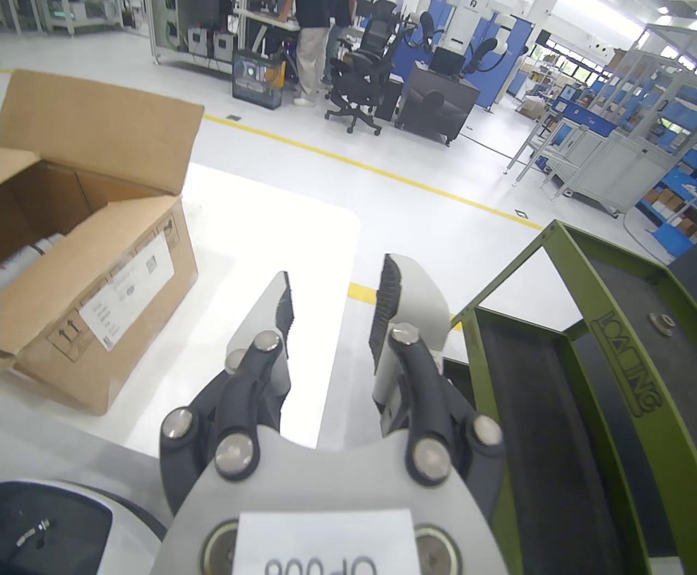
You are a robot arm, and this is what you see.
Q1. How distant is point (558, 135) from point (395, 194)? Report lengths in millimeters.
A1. That's roughly 2667 millimeters.

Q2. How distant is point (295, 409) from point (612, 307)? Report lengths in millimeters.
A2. That's roughly 517 millimeters.

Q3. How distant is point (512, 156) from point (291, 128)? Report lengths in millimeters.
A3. That's roughly 3027 millimeters.

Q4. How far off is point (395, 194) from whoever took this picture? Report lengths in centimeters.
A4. 204.9 centimeters, roughly.

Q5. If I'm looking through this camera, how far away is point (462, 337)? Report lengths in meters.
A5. 1.288 meters.

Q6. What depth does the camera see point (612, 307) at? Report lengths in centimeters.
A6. I'd say 38.0 centimeters.

